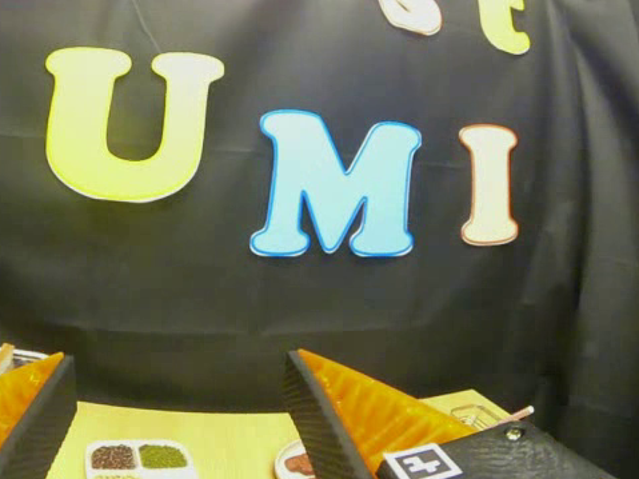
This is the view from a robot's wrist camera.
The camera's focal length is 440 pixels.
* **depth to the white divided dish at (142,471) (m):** 0.483
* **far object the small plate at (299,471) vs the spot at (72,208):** spot at (72,208)
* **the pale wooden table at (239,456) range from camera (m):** 0.583
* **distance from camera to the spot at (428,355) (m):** 0.951
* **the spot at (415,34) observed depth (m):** 0.877
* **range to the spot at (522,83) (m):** 1.005
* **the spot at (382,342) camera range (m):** 0.897
